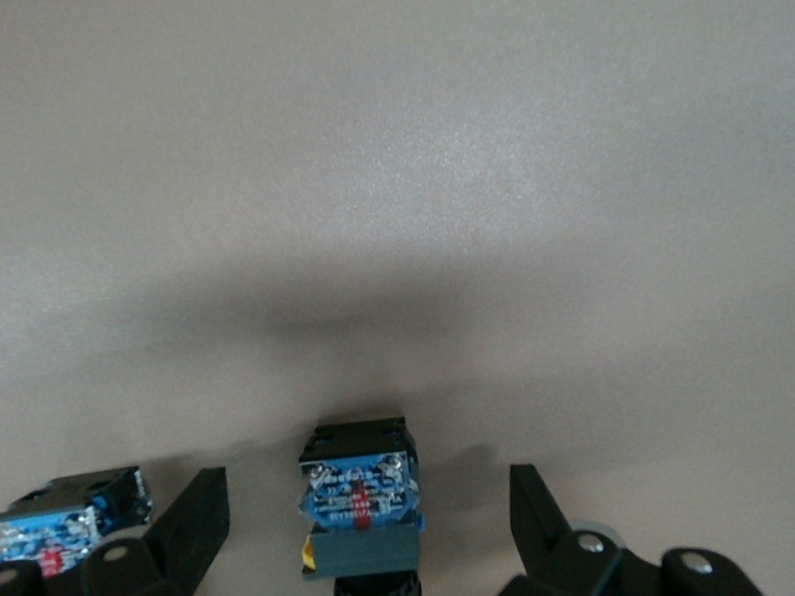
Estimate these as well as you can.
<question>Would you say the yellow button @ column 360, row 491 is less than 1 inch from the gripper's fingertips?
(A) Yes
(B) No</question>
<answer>A</answer>
